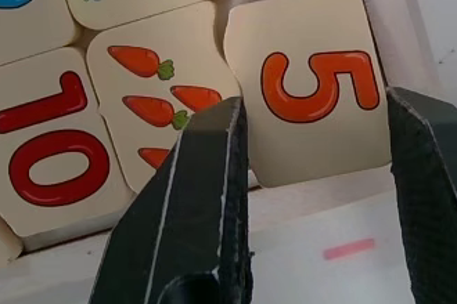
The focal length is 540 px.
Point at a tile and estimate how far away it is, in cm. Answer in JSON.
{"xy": [299, 51], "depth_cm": 10.0}
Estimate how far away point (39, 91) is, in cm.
11.0
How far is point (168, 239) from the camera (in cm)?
6.4
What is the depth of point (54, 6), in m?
0.11
